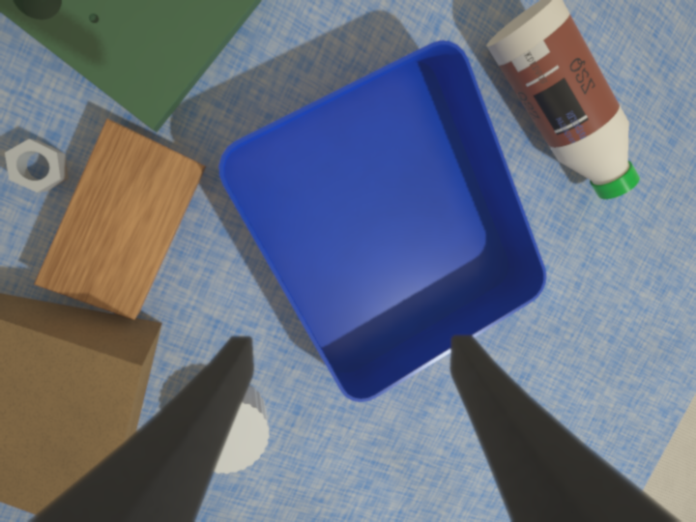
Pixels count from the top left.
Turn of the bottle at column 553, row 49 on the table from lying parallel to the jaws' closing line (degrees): 50 deg
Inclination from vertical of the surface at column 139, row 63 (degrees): 90 deg
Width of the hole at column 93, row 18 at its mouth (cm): 0.5 cm
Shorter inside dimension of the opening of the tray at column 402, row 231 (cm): 16.2 cm
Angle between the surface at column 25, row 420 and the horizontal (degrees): 22 deg
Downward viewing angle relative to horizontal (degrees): 72 deg
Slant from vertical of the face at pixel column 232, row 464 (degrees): 90 deg
